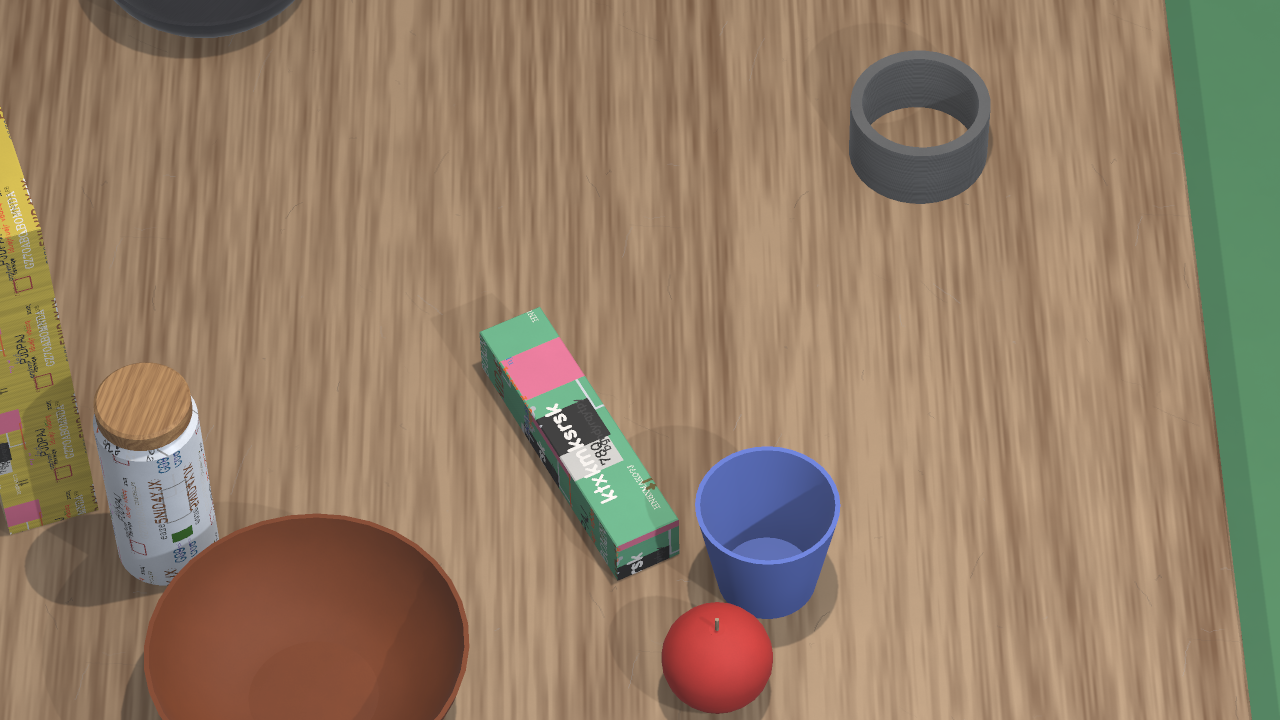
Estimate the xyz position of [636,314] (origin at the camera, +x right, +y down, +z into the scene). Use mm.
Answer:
(-2, -29, 2699)

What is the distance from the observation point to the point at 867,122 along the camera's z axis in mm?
2731

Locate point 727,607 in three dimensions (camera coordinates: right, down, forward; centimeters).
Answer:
(5.2, 14.6, 249.2)

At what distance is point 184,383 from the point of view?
2.478m

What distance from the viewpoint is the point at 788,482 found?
8.369 feet

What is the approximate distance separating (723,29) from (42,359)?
590mm

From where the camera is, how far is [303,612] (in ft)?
8.373

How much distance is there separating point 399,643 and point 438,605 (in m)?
0.038

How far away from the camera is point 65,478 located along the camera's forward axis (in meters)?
2.577

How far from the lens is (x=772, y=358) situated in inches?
105.33

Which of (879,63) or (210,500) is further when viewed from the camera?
(879,63)

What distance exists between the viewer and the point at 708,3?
2.861 metres

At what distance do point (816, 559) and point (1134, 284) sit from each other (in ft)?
1.102

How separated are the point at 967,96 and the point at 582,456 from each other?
1.267ft

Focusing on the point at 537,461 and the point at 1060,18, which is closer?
the point at 537,461

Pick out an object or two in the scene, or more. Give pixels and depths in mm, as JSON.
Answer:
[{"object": "box", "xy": [579, 443], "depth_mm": 2590}]

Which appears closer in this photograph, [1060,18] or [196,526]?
[196,526]

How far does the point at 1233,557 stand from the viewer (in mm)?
3459
